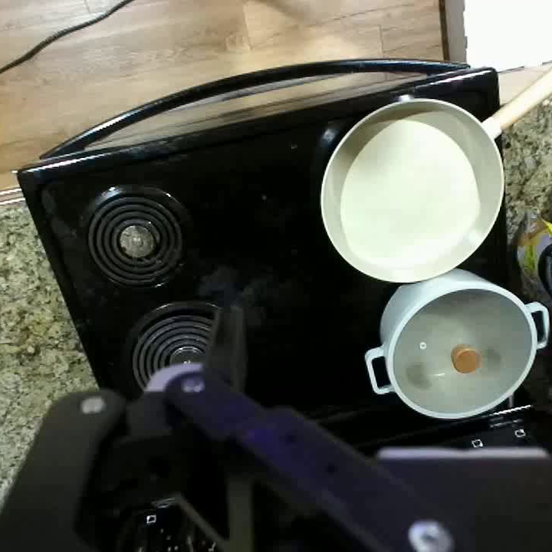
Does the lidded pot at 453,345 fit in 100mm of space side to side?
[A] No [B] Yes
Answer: [A] No
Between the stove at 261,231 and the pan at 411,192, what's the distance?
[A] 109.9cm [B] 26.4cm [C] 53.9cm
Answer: [B] 26.4cm
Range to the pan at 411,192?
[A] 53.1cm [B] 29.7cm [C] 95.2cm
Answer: [C] 95.2cm
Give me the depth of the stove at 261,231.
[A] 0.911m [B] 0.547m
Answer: [A] 0.911m
